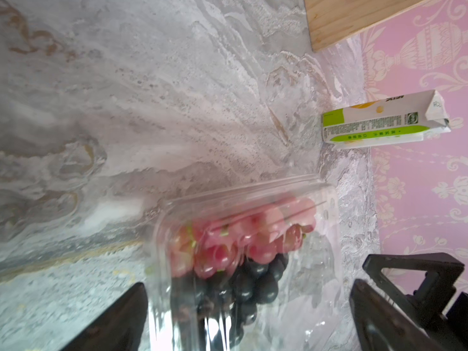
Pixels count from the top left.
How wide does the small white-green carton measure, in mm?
54 mm
